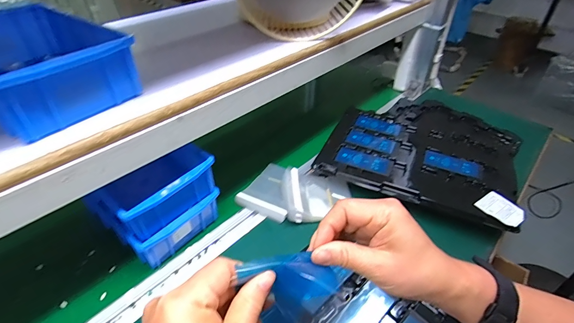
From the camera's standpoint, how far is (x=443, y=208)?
0.501 metres

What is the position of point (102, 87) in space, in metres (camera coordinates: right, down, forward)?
(-0.180, -0.072, 0.320)

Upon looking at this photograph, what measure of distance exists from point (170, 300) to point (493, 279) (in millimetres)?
258

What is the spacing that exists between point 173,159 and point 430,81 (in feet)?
2.287

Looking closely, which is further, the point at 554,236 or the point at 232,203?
the point at 554,236

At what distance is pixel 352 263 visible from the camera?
0.258 metres

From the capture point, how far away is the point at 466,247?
0.523 metres

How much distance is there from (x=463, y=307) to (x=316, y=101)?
89.2 cm

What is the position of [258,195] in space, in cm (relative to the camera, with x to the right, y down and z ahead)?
(-5.0, 6.0, 57.2)

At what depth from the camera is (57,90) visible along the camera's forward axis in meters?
0.287

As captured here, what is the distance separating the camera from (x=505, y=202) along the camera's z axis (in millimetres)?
497

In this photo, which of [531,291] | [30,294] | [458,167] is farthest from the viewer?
[458,167]

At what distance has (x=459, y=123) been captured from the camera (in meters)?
0.714

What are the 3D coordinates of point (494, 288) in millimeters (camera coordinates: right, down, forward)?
(174, 107, 265)

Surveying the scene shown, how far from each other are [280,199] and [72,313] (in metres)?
0.321

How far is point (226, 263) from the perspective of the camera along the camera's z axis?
222mm

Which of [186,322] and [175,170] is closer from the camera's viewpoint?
[186,322]

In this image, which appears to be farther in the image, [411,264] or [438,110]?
[438,110]

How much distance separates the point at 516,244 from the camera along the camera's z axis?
172.7 cm

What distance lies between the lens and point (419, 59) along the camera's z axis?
0.802 m

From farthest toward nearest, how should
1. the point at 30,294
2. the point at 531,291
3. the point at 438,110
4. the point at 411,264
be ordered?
the point at 438,110 → the point at 30,294 → the point at 531,291 → the point at 411,264

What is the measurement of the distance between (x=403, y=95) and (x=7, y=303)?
85.9 cm
